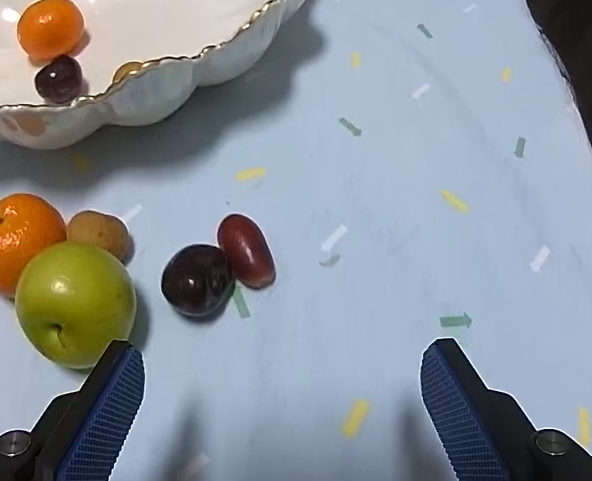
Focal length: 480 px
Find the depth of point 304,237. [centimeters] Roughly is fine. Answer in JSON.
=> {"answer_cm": 21}
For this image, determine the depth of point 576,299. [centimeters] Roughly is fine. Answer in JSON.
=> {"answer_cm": 19}
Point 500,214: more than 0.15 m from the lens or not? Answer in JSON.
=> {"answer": true}
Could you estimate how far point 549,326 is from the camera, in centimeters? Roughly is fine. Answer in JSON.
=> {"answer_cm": 18}
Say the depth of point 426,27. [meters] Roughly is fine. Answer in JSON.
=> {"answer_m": 0.30}
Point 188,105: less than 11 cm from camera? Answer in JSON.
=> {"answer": false}
